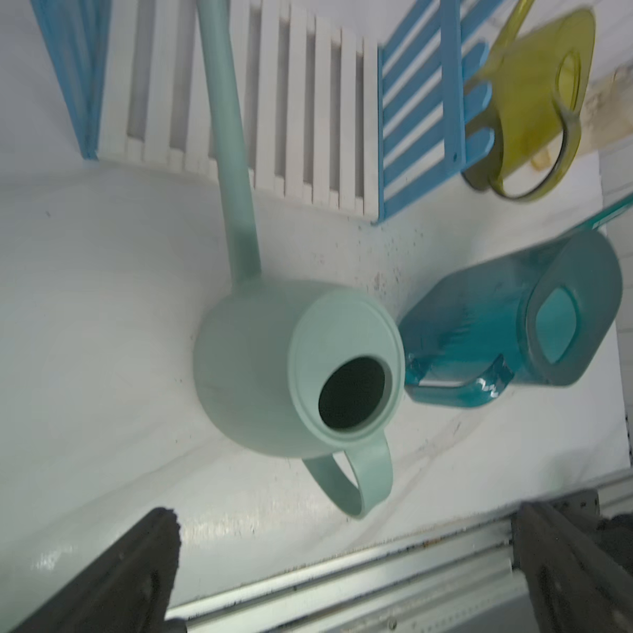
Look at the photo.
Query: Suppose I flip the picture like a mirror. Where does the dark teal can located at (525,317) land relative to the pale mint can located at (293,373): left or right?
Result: Left.
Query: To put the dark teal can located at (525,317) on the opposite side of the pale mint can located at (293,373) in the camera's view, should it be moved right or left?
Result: Left.
